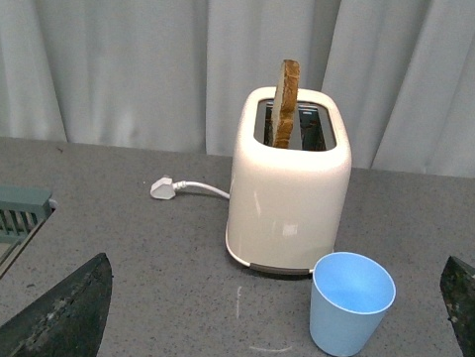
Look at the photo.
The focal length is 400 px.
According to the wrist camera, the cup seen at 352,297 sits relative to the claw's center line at 23.8cm down.
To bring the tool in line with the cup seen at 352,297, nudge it right.
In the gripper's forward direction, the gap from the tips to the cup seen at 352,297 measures 23.3cm.
